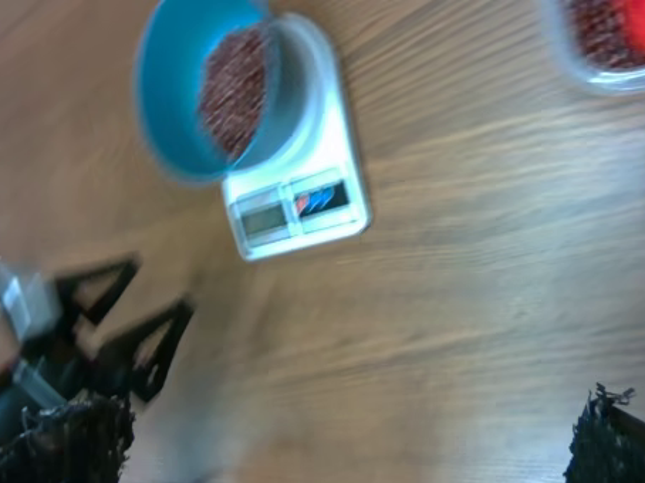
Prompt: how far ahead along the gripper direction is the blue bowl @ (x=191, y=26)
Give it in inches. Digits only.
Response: 15.6

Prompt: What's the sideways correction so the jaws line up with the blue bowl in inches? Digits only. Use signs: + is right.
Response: -6.1

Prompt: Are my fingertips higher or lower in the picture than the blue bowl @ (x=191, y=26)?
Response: lower

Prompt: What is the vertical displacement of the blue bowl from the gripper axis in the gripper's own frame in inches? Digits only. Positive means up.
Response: 3.4

